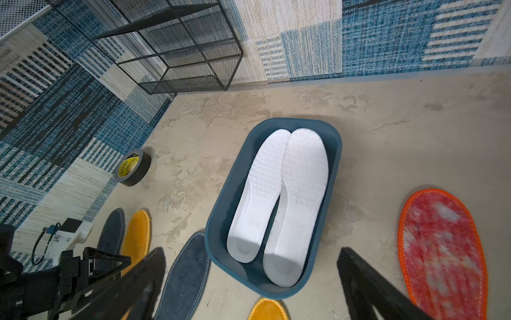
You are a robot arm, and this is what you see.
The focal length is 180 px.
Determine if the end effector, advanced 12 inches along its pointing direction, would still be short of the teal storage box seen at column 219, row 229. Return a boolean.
False
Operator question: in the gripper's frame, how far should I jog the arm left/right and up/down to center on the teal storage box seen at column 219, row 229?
Left by 2.2 inches, down by 5.6 inches.
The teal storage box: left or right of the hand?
Left.
